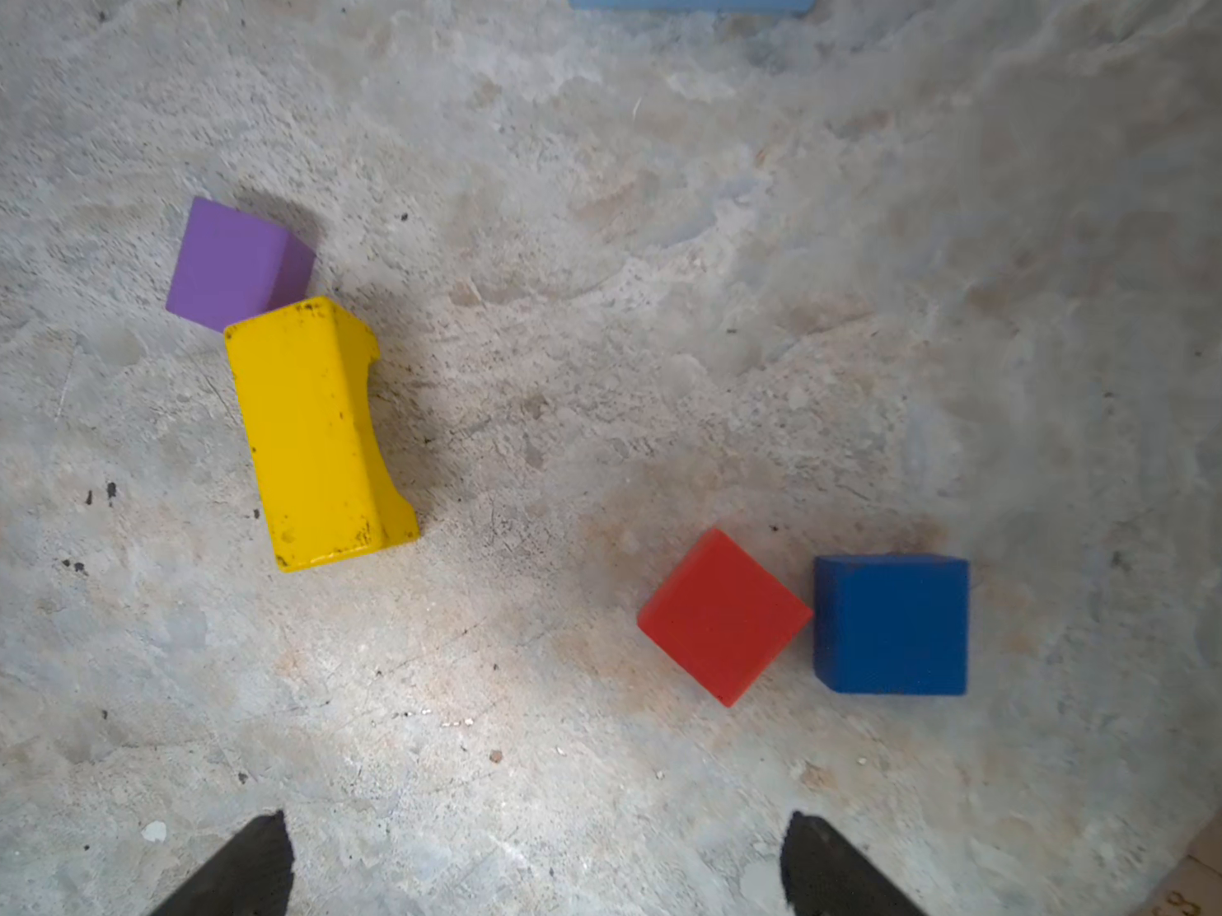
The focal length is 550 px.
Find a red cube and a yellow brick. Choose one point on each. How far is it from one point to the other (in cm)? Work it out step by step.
Red cube: pixel (723, 615), depth ≈ 13.6 cm
Yellow brick: pixel (300, 352), depth ≈ 13.3 cm
Difference across the image ≈ 11.8 cm
Depth difference = 13.6 − 13.3 = 0.3 cm
Distance = √(difference across the image² + depth difference²) = √(11.8² + 0.3²) = 11.8 cm
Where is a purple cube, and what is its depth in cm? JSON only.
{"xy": [245, 265], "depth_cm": 14.7}
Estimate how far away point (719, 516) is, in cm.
14.9
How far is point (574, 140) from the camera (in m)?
0.147
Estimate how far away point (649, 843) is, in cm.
15.7
